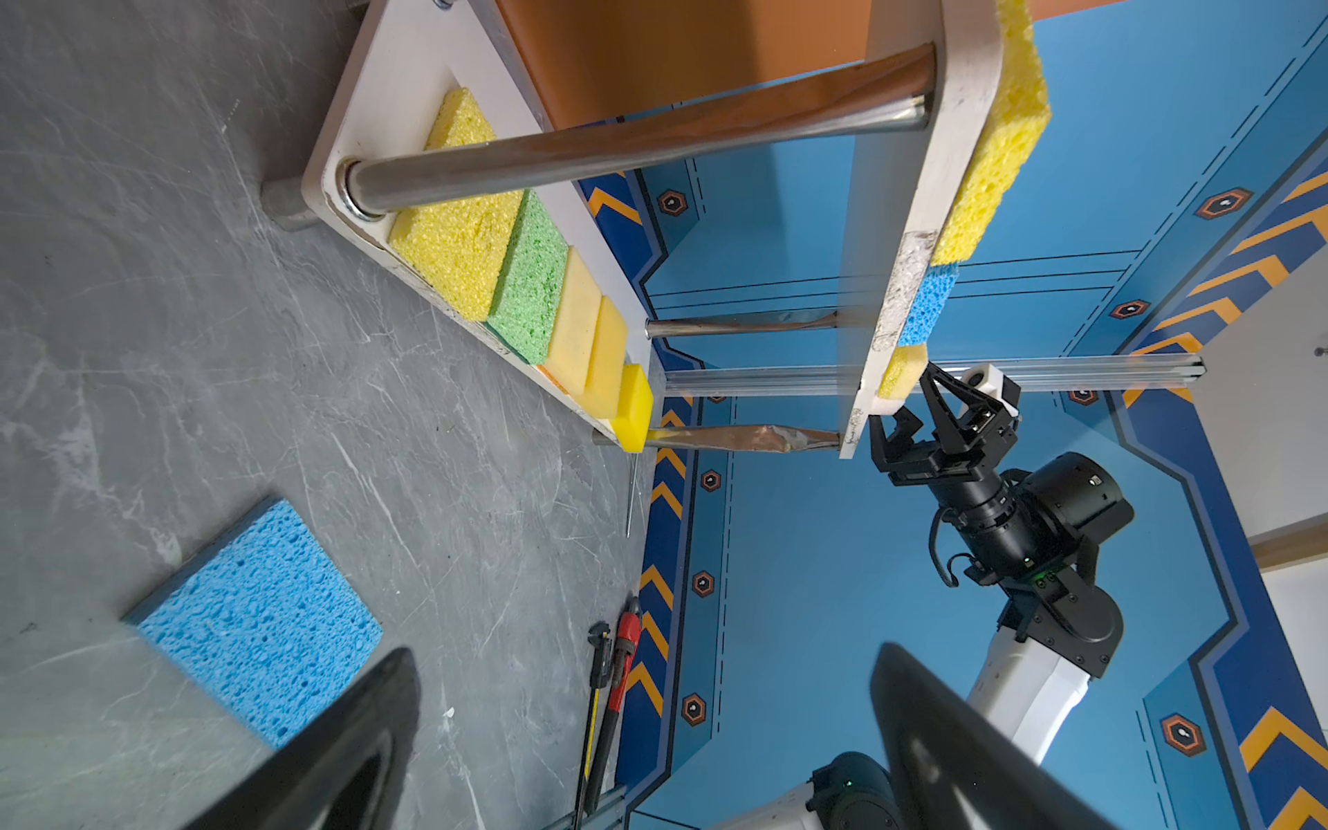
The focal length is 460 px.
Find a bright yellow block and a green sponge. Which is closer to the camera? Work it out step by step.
Bright yellow block: pixel (597, 399), depth ≈ 47.8 cm
Green sponge: pixel (523, 312), depth ≈ 36.1 cm
Compare the depths: 36.1 < 47.8
Closer: green sponge
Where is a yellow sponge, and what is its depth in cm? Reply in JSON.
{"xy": [449, 240], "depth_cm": 29.0}
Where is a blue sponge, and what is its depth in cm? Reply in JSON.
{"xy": [256, 618], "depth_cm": 24.8}
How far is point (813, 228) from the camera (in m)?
0.693
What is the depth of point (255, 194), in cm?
26.1
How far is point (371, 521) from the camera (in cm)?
32.9
